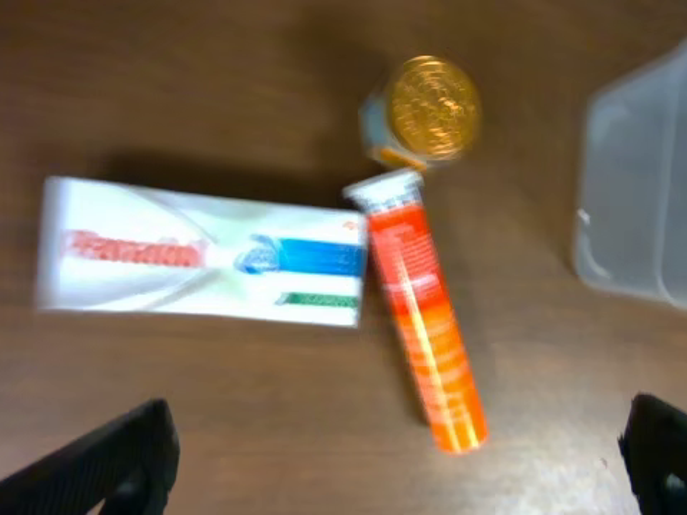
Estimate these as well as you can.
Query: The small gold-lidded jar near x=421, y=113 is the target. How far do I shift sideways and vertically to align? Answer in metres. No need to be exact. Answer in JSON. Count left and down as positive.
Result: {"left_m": -0.01, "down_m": -0.04}
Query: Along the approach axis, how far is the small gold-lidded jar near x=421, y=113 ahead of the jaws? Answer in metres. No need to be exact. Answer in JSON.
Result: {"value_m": 0.13}
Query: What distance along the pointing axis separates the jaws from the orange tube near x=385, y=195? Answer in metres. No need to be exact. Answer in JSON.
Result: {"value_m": 0.13}
